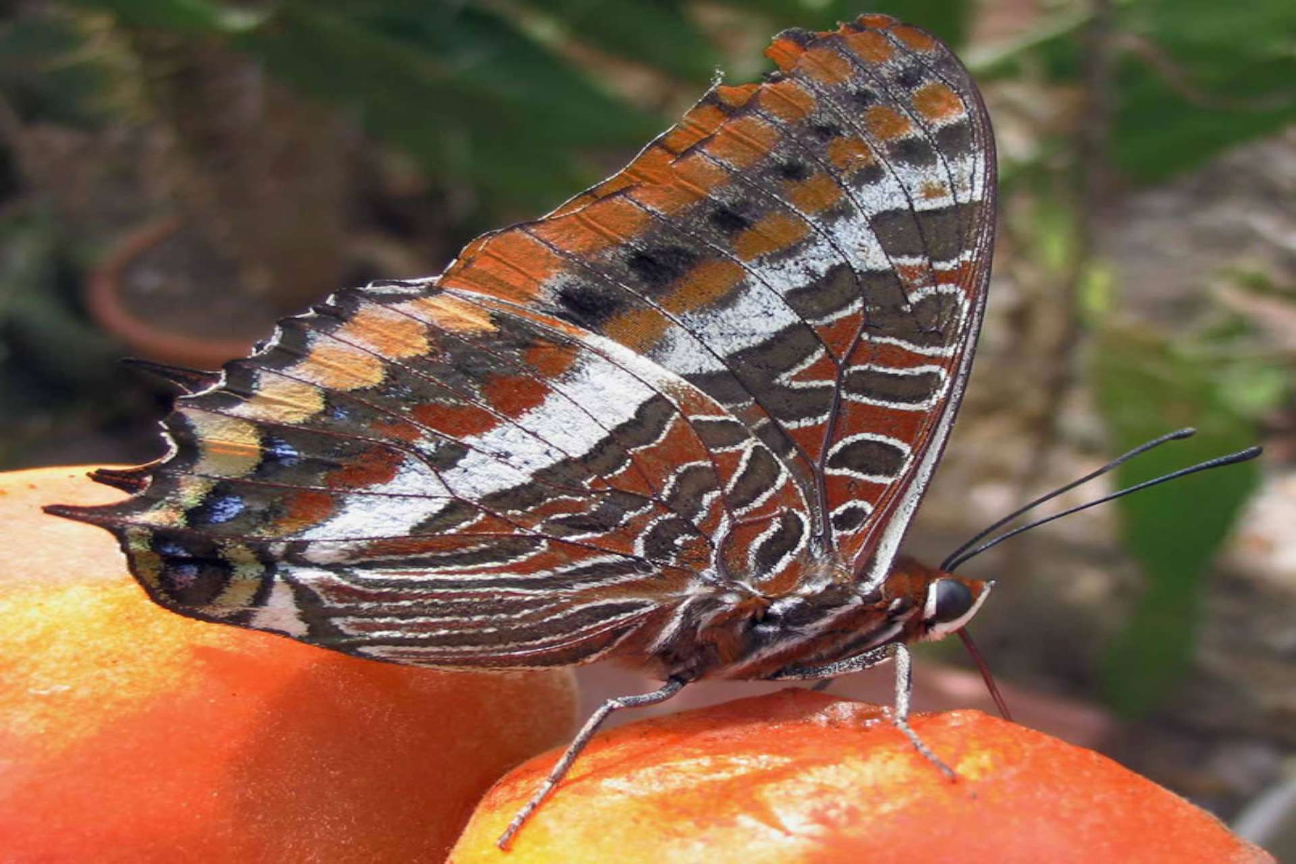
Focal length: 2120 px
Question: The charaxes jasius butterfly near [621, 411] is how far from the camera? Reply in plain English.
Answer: It's 0.125 m away.

